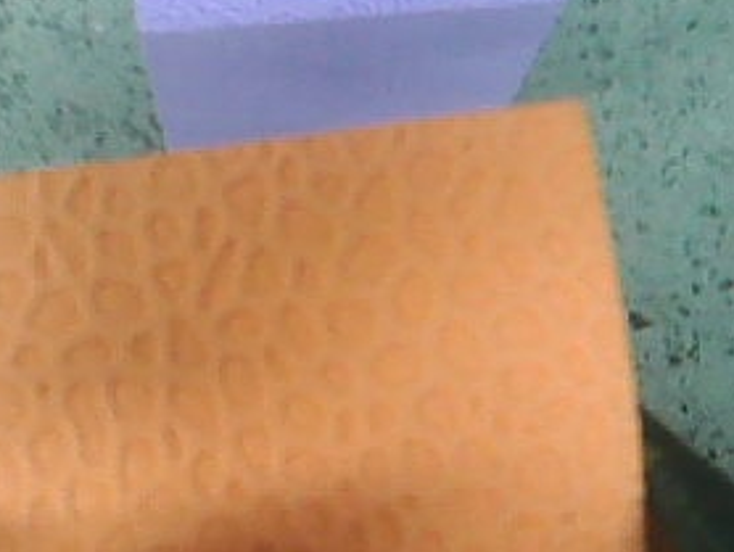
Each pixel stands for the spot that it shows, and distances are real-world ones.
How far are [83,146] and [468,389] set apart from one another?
0.494 feet

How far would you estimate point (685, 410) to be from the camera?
0.749 feet

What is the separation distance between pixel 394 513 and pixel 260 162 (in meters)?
0.027

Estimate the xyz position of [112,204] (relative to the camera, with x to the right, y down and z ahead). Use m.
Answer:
(-0.019, -0.005, 0.094)

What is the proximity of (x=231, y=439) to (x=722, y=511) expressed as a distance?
3.5 centimetres

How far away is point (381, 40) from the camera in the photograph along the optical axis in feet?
0.609

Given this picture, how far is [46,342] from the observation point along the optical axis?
9.3cm

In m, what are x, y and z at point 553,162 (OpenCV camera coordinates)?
(0.014, -0.009, 0.099)

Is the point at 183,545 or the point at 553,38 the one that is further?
the point at 553,38

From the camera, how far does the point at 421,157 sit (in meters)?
0.097

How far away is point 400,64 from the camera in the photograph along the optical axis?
19.6 cm

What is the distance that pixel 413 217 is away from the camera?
9.7 centimetres

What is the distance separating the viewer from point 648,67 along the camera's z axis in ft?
0.795

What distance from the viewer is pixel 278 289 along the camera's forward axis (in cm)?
9.5

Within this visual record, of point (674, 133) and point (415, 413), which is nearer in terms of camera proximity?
point (415, 413)

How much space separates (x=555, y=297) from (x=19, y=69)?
16.2 cm

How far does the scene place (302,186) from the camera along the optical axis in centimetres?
9.6

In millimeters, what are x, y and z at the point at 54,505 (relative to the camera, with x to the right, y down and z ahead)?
(-22, 16, 92)

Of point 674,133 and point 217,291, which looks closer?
point 217,291

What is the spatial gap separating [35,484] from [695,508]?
0.152 ft
